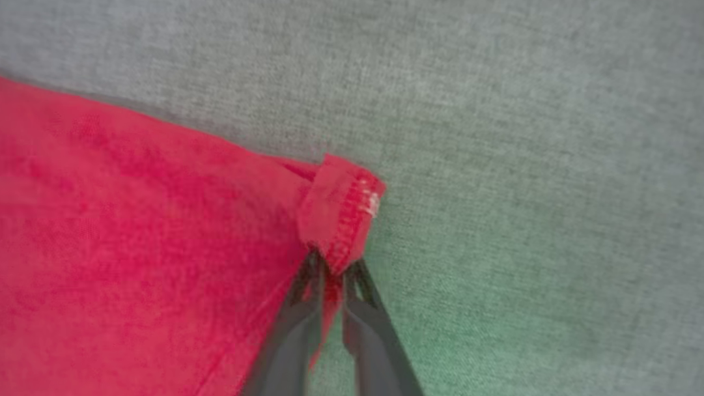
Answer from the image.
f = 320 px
(1) In three-dimensional space, how far apart are the surface at (407, 257) and the surface at (444, 226)? I need it in cm. Answer in a sentence.
Solution: A straight line from the surface at (407, 257) to the surface at (444, 226) would be 1.4 cm long.
(2) What distance is the surface at (568, 252) from the camera at? I need it in cm. Answer in a sentence.
Solution: The z-distance from the camera to the surface at (568, 252) is 10.1 cm.
(3) Find the depth of the surface at (159, 62). I need it in cm. Answer in a sentence.
Solution: In this image, the depth of the surface at (159, 62) is roughly 8.9 cm.
(4) I want to know how far the surface at (159, 62) is from the surface at (523, 102). I need it in cm. Answer in a sentence.
Solution: Taking depth into account, the surface at (159, 62) and the surface at (523, 102) are 10.7 cm apart.
(5) Find out if the surface at (444, 226) is farther than 16 cm from the camera
Solution: no
(6) The surface at (442, 162) — depth? I need it in cm. Answer in a sentence.
Solution: The surface at (442, 162) has a depth from the camera of 9.6 cm.
(7) How far back from the lens is the surface at (523, 102)? I need it in cm. Answer in a sentence.
Solution: The z-distance from the camera to the surface at (523, 102) is 9.6 cm.
